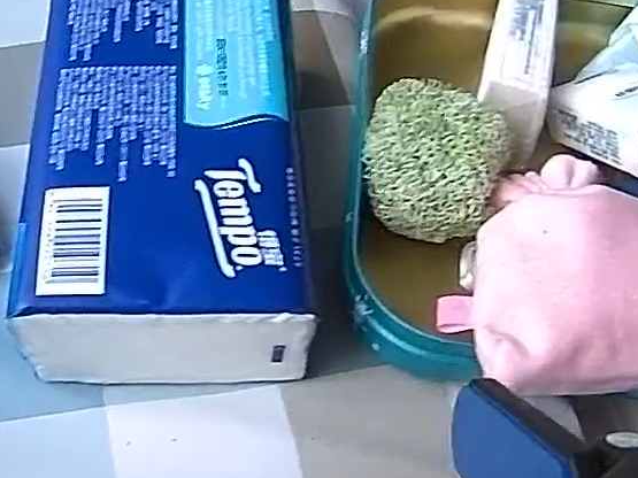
If the ratio of the length of the blue tissue pack to the length of the green scrubber were reported as greater than 1, would that be an error?
No
If paint floods the photo upward from the bottom, does the blue tissue pack stay clear of it longer than the pink pouch?
Yes
Picture this frame reflected across its vertical center line. On which side of the green scrubber, right or left, does the blue tissue pack land?
Right
Going from the top of the image toward the bottom, which do you get to later: the green scrubber or the pink pouch?
The pink pouch
If the robot turned its wrist camera as little as possible so that the green scrubber just slipped out of view, would it turn left or right?
Left
To get the pink pouch sliding away from the blue tissue pack, which side of it do I hit, right or left, camera view?
Left
